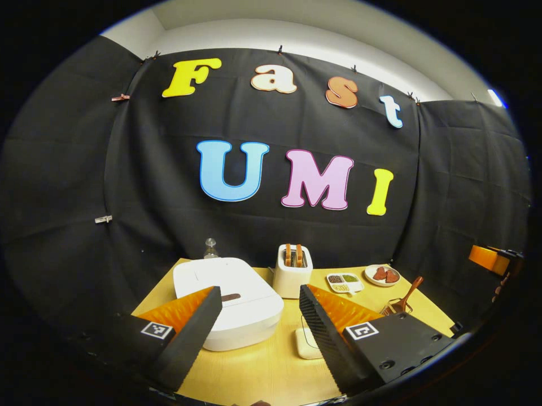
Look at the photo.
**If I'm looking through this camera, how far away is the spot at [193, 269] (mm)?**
Approximately 448 millimeters.

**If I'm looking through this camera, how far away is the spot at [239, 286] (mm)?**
Approximately 391 millimeters.

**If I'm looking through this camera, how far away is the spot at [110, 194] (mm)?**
Approximately 643 millimeters.

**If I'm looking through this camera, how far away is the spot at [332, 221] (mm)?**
Approximately 884 millimeters.

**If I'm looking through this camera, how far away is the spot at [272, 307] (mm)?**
Approximately 325 millimeters.

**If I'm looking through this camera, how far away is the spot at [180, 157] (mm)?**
Approximately 752 millimeters.

